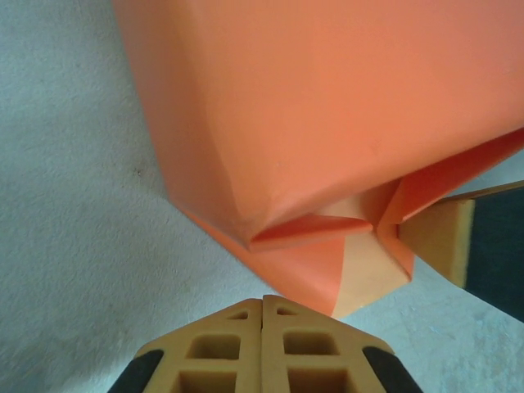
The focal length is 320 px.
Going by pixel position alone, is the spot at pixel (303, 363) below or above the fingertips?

below

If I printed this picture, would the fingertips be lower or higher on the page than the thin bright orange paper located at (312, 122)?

lower

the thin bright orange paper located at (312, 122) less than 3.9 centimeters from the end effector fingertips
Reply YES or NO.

NO

